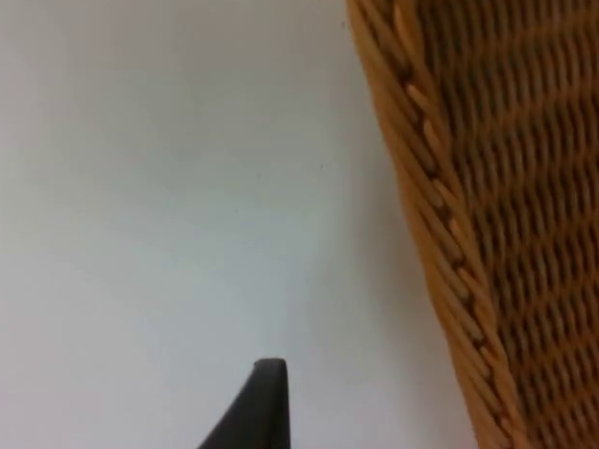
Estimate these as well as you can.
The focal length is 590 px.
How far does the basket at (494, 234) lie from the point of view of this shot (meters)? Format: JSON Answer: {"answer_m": 0.224}
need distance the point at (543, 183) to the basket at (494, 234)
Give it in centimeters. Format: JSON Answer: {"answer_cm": 2.7}
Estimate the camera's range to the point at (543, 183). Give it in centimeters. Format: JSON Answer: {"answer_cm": 22.5}
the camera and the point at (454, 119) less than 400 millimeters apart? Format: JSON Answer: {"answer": true}
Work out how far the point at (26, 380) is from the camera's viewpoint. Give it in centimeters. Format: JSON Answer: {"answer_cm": 20.0}
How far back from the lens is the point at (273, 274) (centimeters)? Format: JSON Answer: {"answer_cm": 21.8}
